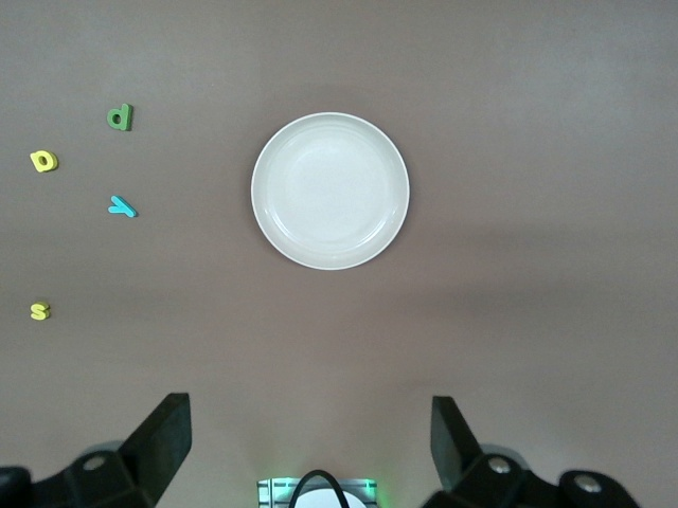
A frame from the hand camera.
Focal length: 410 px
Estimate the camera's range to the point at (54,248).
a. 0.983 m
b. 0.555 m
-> b. 0.555 m
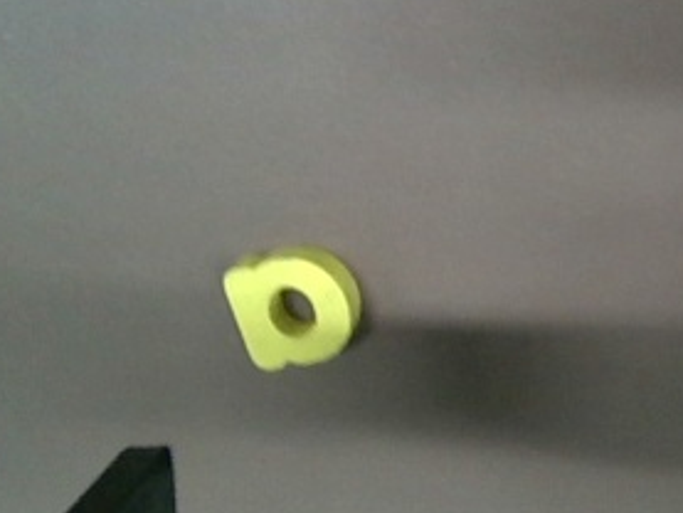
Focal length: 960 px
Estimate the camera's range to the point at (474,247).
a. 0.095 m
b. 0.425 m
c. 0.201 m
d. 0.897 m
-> c. 0.201 m
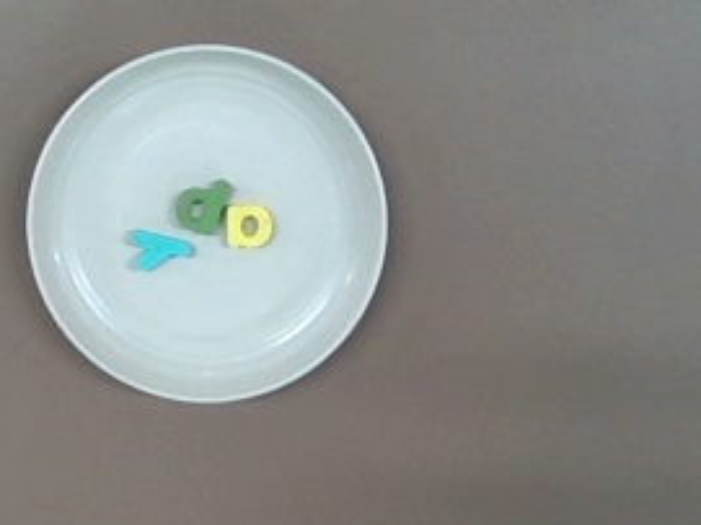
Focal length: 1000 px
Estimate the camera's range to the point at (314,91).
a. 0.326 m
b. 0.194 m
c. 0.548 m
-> c. 0.548 m
